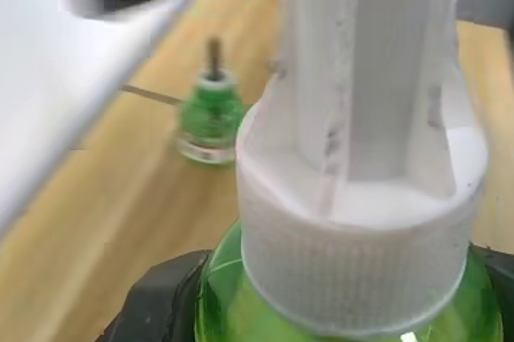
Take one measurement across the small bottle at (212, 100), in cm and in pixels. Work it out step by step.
Real size ≈ 3.1 cm
Endpoints: (191, 96), (242, 107)
Size in pixels = √((242 - 191)² + (107 - 96)²) = 52 px
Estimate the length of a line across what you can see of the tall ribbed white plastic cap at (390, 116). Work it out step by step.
Real size ≈ 2.3 cm
Endpoints: (266, 90), (483, 137)
Size in pixels = √((483 - 266)² + (137 - 90)²) = 222 px
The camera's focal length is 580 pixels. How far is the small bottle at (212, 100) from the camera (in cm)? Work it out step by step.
Depth = focal length × real size / size in pixels = 580 × 3.1 / 52 = 34.6 cm
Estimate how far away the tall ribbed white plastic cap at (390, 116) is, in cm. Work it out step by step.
Depth = focal length × real size / size in pixels = 580 × 2.3 / 222 = 6.0 cm
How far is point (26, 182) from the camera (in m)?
0.33
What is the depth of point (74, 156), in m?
0.35
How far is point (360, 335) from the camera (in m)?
0.06
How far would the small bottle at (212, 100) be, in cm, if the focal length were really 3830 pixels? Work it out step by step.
Depth = focal length × real size / size in pixels = 3830 × 3.1 / 52 = 228.3 cm
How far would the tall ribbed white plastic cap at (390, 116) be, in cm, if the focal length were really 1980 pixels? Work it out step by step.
Depth = focal length × real size / size in pixels = 1980 × 2.3 / 222 = 20.5 cm
